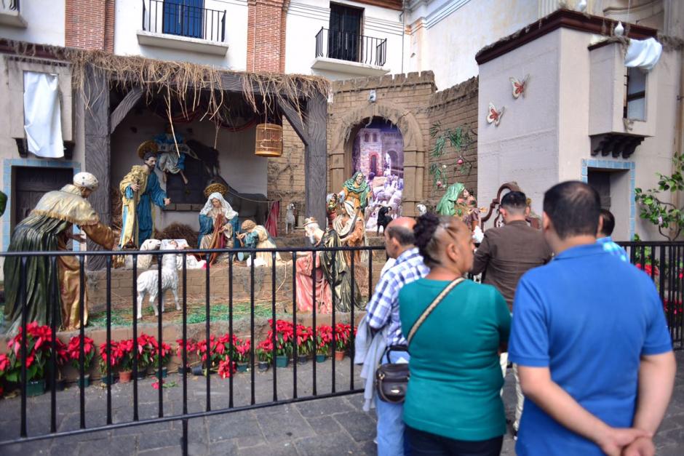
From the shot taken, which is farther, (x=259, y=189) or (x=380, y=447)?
(x=259, y=189)

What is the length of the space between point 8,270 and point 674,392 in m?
6.60

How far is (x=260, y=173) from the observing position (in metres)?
13.3

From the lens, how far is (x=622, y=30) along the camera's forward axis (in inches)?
305

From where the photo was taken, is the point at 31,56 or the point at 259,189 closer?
the point at 31,56

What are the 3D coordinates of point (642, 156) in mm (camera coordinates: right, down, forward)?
(5694, -1349, 8664)

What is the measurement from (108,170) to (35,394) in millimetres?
4236

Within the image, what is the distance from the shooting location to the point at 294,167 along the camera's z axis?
563 inches

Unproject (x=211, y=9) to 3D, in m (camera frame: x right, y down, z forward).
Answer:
(-4.15, -6.96, 14.55)

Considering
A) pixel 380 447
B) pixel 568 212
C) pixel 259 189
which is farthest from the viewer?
pixel 259 189

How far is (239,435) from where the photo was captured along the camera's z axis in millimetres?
3336

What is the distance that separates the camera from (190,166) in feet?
40.6

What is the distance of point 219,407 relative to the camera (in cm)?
393

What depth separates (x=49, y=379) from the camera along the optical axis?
4.32 m

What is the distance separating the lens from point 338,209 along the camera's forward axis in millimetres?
8453

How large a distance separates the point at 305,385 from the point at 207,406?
5.15ft

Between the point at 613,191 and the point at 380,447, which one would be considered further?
the point at 613,191

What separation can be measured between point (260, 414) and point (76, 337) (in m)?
2.20

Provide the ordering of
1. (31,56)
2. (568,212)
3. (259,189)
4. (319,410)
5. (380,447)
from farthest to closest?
(259,189) → (31,56) → (319,410) → (380,447) → (568,212)

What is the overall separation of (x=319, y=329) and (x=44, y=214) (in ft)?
10.7

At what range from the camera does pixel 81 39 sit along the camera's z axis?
13.1m

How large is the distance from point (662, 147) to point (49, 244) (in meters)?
10.3

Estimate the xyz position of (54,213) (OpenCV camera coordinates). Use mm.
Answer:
(-3123, -158, 4969)
